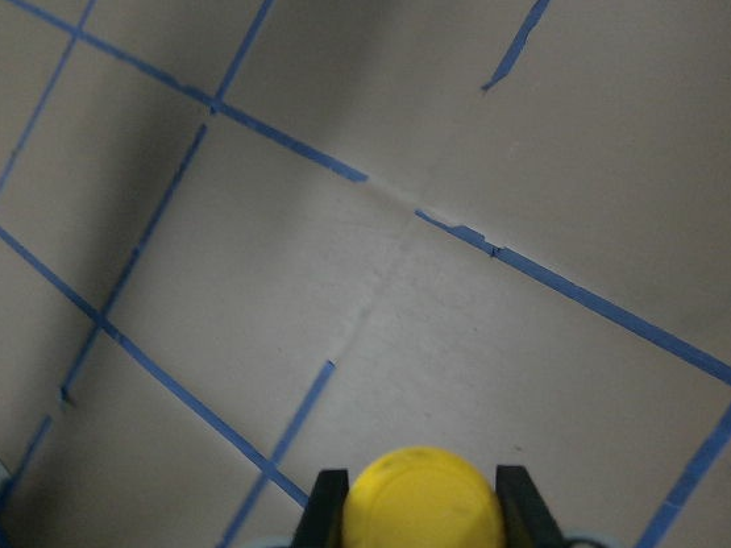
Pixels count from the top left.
Along the camera's viewing axis, the point at (x=607, y=449) is 383 millimeters out.
The camera sees the point at (x=617, y=86) at a depth of 415 millimeters.
The distance between the lens and the point at (x=224, y=311) is 535 millimeters.
When the point at (x=74, y=320) and the point at (x=624, y=207) are compared by camera distance, the farther is the point at (x=74, y=320).
The range from the camera to the point at (x=374, y=360) is 464 millimeters.
Looking through the camera, the point at (x=239, y=403) is about 513 millimeters away.
